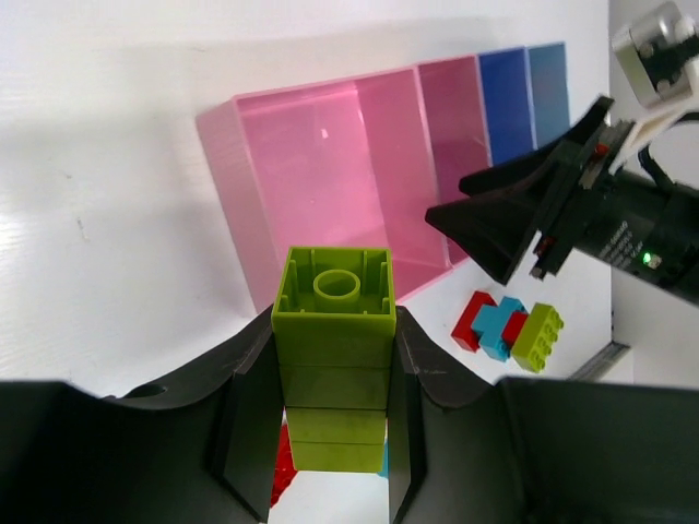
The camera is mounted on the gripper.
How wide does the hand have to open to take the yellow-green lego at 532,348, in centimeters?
approx. 3.5 cm
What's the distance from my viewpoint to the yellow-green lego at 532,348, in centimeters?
approx. 41.4 cm
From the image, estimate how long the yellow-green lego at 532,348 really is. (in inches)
approx. 2.7 in
